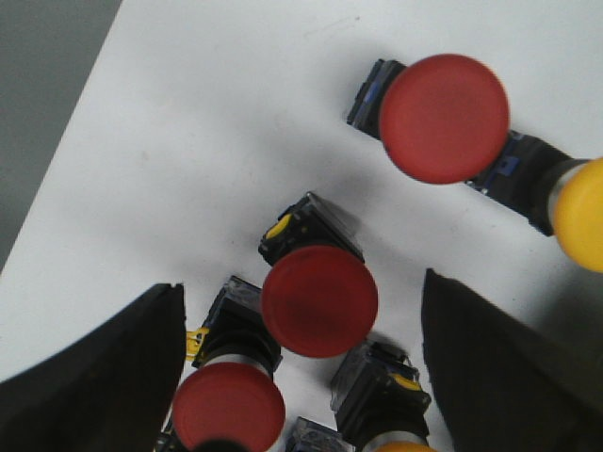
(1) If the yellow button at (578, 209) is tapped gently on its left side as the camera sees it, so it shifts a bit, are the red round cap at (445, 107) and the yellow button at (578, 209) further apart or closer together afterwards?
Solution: Further apart.
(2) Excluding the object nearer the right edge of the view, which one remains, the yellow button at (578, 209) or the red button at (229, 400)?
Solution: The red button.
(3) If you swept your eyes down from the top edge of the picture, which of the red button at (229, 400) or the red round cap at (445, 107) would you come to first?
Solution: The red round cap.
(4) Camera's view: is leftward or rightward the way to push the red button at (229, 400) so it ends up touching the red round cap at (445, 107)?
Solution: Rightward.
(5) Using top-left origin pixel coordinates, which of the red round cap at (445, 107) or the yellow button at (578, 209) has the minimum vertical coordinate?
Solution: The red round cap.
